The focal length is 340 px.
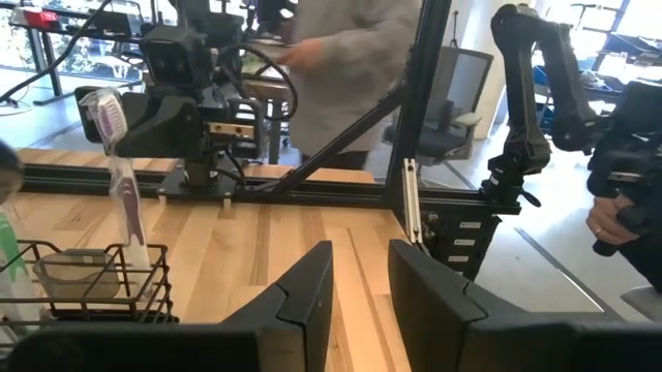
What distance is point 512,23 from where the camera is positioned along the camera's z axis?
1.980 feet

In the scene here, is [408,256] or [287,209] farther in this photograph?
[287,209]

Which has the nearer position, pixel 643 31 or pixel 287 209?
pixel 287 209

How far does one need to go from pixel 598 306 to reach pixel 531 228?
2.504 ft

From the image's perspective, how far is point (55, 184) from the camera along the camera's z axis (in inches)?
21.66

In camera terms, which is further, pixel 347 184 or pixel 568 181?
pixel 568 181

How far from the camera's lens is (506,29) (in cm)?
61.6

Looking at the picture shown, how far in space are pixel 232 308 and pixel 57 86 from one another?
4534 millimetres

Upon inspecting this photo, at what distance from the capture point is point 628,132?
0.412 metres

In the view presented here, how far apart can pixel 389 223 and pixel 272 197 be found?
0.215 metres

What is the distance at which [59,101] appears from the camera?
3545 mm

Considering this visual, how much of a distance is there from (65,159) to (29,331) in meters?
0.489

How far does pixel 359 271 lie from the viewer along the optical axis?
1.532 feet

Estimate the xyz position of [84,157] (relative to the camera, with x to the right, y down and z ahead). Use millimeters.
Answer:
(-509, -64, 677)

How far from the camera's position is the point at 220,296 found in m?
0.394

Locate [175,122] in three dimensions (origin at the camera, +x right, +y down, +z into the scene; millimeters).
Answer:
(-138, -58, 292)

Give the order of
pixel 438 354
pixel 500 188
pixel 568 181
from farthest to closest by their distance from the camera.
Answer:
pixel 568 181, pixel 500 188, pixel 438 354

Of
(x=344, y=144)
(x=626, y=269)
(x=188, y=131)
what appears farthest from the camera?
(x=626, y=269)

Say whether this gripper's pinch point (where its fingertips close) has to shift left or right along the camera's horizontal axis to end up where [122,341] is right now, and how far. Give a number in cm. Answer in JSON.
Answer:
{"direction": "left", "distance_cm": 3.2}

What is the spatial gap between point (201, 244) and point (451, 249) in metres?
0.487

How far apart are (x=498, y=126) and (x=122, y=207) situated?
15.024ft

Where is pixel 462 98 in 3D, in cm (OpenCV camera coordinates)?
(92.3, -64.5, 237.9)

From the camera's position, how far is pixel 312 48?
791 mm

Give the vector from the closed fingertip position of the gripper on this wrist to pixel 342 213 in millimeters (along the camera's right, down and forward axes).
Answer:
(7, 25, 499)

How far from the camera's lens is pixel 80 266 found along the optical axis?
30.1 cm

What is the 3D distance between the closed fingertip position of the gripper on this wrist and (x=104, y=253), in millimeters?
293

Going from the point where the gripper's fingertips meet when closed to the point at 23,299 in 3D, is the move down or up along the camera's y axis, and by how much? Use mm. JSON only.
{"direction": "down", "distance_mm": 71}
